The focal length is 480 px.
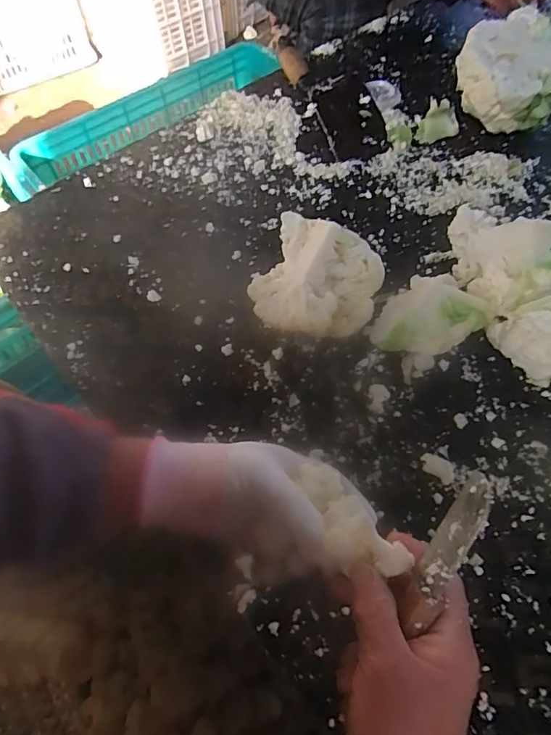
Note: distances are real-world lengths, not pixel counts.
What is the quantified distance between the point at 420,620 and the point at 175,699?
0.469 metres

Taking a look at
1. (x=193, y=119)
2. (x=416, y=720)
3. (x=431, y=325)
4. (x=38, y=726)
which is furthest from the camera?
(x=193, y=119)

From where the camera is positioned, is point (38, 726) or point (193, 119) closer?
point (38, 726)

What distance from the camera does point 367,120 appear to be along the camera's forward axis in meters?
0.648

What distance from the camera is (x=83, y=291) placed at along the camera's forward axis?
1.768ft

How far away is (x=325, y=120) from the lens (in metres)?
0.656

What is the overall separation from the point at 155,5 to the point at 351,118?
3.458ft

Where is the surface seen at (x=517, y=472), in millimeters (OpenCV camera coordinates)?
(204, 88, 399)

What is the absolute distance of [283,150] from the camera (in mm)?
632

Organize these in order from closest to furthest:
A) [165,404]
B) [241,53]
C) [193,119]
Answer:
[165,404]
[193,119]
[241,53]

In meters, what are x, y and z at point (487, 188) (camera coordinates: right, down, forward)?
(0.251, -0.212, 0.571)

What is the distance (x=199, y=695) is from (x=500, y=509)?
0.449m

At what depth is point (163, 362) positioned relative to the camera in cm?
47.9

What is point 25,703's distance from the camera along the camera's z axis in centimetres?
51.1

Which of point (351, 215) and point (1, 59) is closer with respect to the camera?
point (351, 215)

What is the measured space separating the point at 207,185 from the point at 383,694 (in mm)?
564

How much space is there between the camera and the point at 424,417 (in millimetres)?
429

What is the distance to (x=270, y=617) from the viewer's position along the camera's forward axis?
362 millimetres

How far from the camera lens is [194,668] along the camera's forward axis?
0.590 metres

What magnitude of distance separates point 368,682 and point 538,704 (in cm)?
18.1

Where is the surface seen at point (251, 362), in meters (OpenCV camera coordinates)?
(-0.024, -0.004, 0.470)

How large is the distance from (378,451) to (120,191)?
1.513ft

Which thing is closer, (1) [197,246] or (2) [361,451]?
(2) [361,451]
